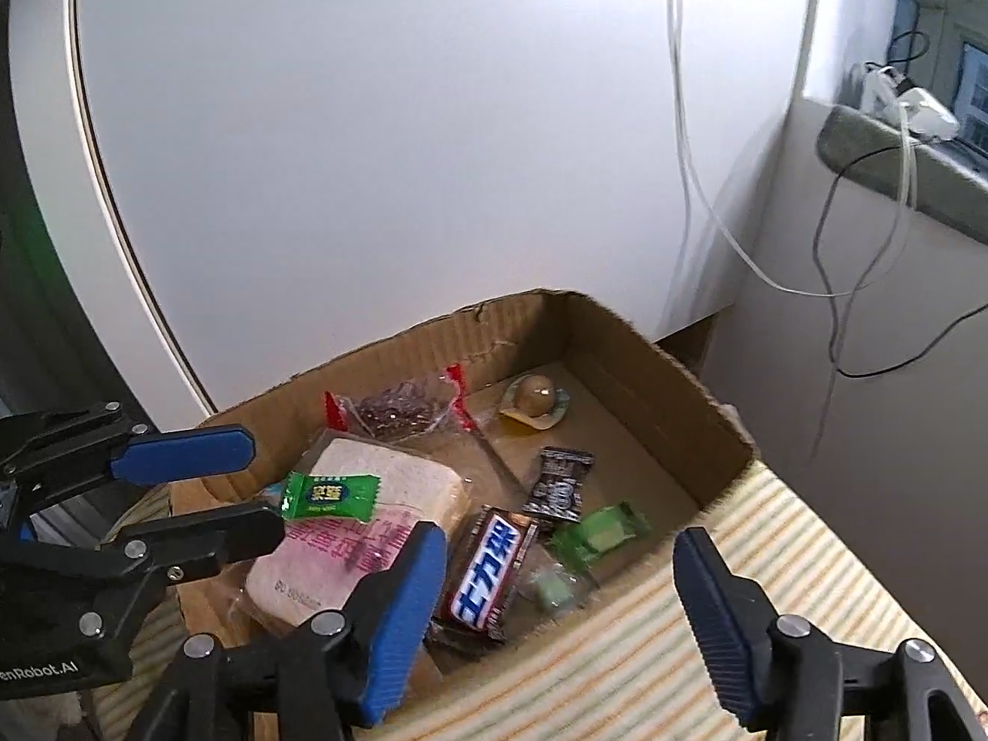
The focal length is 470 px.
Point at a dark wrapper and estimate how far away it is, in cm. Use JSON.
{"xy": [562, 485], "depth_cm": 23.9}
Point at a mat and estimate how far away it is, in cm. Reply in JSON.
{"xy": [590, 730], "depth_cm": 17.3}
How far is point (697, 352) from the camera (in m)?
0.713
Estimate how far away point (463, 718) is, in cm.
17.4
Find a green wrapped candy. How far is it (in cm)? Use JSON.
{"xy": [329, 496], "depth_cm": 19.0}
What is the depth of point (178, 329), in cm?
20.7
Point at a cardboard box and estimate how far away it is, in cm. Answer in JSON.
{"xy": [704, 405], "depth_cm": 22.3}
